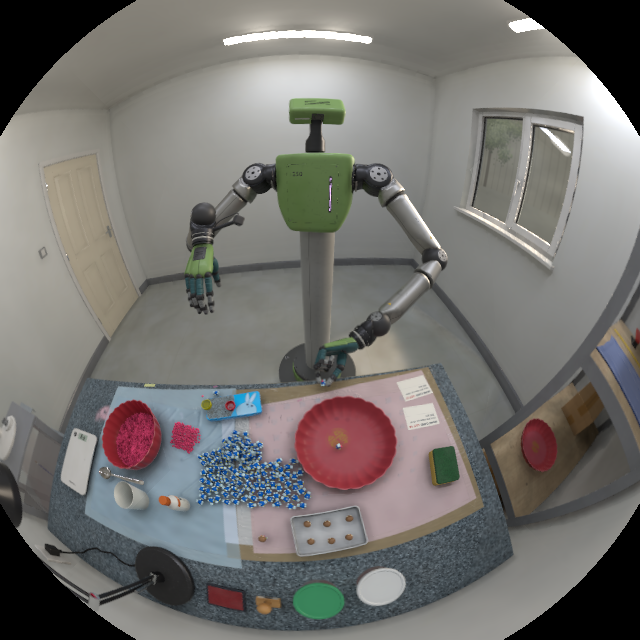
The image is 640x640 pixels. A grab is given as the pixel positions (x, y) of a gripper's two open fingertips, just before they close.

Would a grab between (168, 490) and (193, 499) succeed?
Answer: No

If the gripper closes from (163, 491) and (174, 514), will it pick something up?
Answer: Yes

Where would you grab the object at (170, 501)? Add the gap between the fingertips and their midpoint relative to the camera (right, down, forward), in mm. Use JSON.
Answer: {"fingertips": [[171, 512], [172, 492]], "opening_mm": 49, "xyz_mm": [-319, 393, 285]}

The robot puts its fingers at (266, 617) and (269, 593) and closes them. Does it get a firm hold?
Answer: Yes

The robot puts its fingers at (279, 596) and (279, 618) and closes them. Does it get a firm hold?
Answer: No

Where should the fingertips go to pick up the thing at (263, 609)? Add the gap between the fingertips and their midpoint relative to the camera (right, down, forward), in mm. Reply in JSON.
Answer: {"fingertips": [[267, 616], [269, 594]], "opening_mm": 64, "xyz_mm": [-100, 552, 152]}

